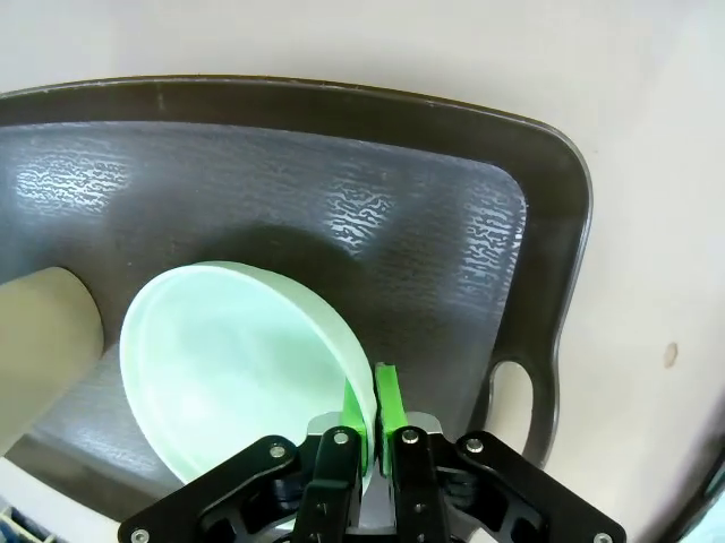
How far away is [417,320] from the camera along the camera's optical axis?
187 millimetres

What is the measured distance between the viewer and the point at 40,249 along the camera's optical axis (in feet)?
0.642

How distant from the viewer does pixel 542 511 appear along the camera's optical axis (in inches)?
3.04

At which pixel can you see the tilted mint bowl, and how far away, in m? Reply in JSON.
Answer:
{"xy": [227, 362], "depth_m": 0.163}

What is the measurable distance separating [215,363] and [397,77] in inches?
5.60

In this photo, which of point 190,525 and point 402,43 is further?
point 402,43

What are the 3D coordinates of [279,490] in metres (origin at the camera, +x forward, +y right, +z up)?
(0.096, -0.023, -0.054)

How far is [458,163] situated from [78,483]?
1.119ft

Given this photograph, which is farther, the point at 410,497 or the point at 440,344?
the point at 440,344

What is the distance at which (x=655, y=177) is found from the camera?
0.160 m

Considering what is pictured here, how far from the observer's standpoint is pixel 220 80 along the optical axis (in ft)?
0.455

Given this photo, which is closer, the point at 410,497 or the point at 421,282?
the point at 410,497

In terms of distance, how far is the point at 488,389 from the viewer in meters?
0.191

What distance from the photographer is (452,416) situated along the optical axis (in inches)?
7.87

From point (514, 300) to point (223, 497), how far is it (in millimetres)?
143

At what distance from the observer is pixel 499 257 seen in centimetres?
17.6

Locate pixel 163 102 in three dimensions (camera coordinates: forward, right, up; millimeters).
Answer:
(154, -89, 79)

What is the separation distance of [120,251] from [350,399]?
0.151m
